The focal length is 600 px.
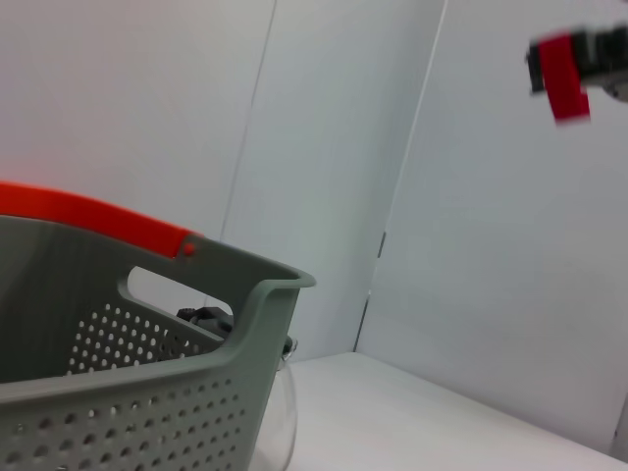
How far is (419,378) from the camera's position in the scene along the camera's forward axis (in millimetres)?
947

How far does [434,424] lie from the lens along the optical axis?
75.3 cm

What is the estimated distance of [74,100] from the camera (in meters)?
0.479

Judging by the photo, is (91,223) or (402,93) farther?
(402,93)

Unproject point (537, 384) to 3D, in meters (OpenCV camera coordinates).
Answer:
(0.332, 0.210, 0.872)

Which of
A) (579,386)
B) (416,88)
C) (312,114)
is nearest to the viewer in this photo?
(312,114)

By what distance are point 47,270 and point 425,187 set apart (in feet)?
2.121

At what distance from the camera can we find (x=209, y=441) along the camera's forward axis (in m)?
0.301

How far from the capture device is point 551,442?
80.1 centimetres

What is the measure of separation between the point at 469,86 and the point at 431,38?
0.101 metres

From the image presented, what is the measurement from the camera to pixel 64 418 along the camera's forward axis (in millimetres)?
219

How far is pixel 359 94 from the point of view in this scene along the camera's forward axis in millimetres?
825

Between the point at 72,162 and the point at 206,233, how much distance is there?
0.180 metres

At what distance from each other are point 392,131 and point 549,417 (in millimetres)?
478

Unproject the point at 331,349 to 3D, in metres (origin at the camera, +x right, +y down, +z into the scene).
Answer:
(0.037, 0.173, 0.937)

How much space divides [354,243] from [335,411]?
29.0 centimetres

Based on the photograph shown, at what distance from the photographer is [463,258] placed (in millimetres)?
932

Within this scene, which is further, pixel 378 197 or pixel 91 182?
pixel 378 197

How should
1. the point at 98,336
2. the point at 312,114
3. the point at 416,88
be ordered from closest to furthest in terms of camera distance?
the point at 98,336 → the point at 312,114 → the point at 416,88

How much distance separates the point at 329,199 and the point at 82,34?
16.63 inches

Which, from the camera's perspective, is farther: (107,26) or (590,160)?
(590,160)

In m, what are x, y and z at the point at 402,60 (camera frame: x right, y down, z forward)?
(0.143, -0.270, 0.903)

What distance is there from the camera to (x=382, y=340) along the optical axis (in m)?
0.986
